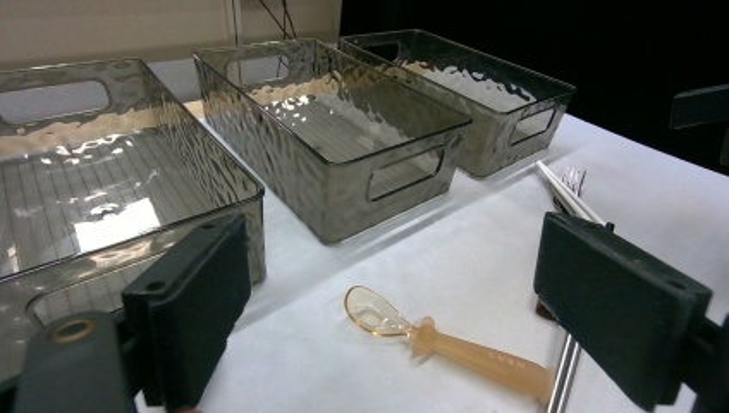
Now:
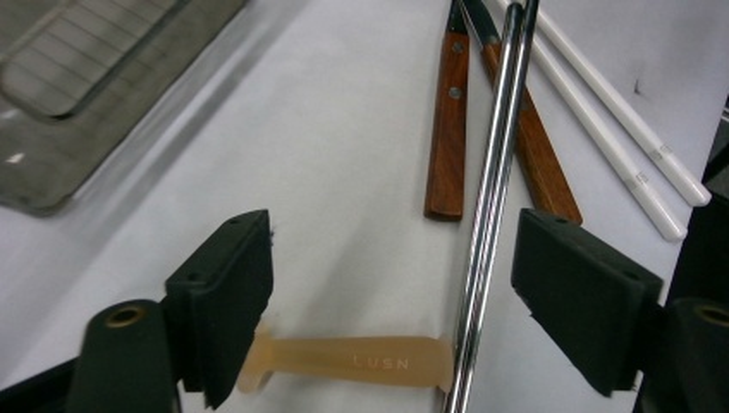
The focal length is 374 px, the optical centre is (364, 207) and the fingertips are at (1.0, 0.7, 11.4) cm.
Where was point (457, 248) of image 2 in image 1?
[557, 336]
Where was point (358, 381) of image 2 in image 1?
[485, 375]
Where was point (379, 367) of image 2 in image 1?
[504, 361]
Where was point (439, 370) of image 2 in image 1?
[543, 382]
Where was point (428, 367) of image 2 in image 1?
[537, 376]
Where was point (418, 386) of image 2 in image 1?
[525, 392]
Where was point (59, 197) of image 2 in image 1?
[339, 237]
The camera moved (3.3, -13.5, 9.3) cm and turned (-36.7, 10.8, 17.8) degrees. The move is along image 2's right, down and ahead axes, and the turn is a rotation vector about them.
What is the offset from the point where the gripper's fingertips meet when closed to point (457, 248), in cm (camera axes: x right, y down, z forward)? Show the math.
In image 1: (557, 336)
Lens distortion: small
Without the rotation = (557, 336) rotated by (36.7, -10.8, -17.8) degrees = (470, 37)
Parallax in y = 37 − 248 = -211 px
Pixels from centre = 37 − 207 = -170 px
Depth = (focal length × move down − pixels from centre × move ahead) ÷ parallax = (374 × (-13.5) − (-170) × 9.3) ÷ (-211) = (-5049 − (-1581)) ÷ (-211) = -3468 ÷ (-211) = 16.4 cm
Right of the camera = (x − centre x) × depth ÷ focal length = (457 − 364) × 16.4 ÷ 374 = 4.1 cm
Down from the camera = (y − centre y) × depth ÷ focal length = (248 − 207) × 16.4 ÷ 374 = 1.8 cm
From the fingertips = (right, down, depth) − fingertips = (4.1, 1.8, 16.4) − (1.0, 0.7, 11.4) = (3.1, 1.1, 5.0) cm
Between the fingers? no
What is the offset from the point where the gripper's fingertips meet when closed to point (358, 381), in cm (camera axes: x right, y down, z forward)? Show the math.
In image 1: (485, 375)
Lens distortion: small
Without the rotation = (485, 375) rotated by (36.7, -10.8, -17.8) degrees = (411, 95)
Parallax in y = 95 − 381 = -286 px
Pixels from centre = 95 − 207 = -112 px
Depth = (focal length × move down − pixels from centre × move ahead) ÷ parallax = (374 × (-13.5) − (-112) × 9.3) ÷ (-286) = (-5049 − (-1041.6)) ÷ (-286) = -4007.4 ÷ (-286) = 14.0 cm
Right of the camera = (x − centre x) × depth ÷ focal length = (358 − 364) × 14.0 ÷ 374 = -0.2 cm
Down from the camera = (y − centre y) × depth ÷ focal length = (381 − 207) × 14.0 ÷ 374 = 6.5 cm
From the fingertips = (right, down, depth) − fingertips = (-0.2, 6.5, 14.0) − (1.0, 0.7, 11.4) = (-1.2, 5.8, 2.6) cm
Between the fingers? no
